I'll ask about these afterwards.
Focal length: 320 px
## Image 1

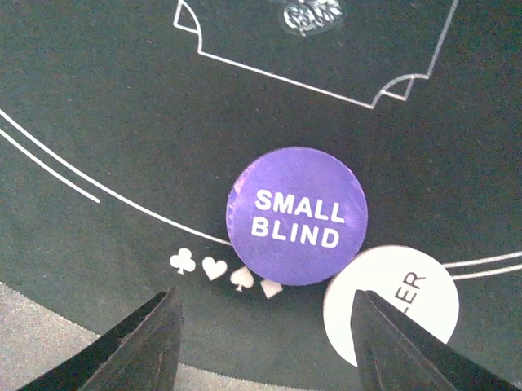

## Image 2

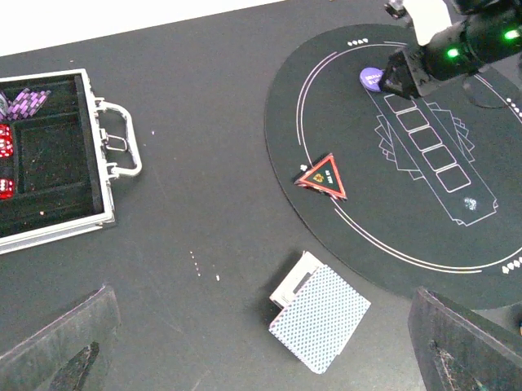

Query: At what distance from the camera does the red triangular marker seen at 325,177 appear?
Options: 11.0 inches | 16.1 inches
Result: 16.1 inches
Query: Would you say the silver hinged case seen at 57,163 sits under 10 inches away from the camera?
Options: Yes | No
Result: No
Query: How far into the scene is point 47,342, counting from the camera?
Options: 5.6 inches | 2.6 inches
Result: 2.6 inches
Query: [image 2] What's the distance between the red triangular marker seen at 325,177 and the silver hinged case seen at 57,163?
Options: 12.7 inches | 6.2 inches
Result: 12.7 inches
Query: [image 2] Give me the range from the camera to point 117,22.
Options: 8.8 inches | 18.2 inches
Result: 18.2 inches
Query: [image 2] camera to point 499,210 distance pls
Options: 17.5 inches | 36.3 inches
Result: 17.5 inches
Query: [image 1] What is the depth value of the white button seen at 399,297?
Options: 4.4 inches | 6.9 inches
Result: 4.4 inches
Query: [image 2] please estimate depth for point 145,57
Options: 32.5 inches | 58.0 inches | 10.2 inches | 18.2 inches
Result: 18.2 inches
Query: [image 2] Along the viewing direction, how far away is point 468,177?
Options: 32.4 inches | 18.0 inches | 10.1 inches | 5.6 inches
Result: 18.0 inches
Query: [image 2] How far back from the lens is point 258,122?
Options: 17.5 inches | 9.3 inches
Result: 17.5 inches
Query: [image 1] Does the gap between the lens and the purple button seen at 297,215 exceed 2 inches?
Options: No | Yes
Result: Yes
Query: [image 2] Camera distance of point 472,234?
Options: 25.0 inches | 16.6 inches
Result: 16.6 inches
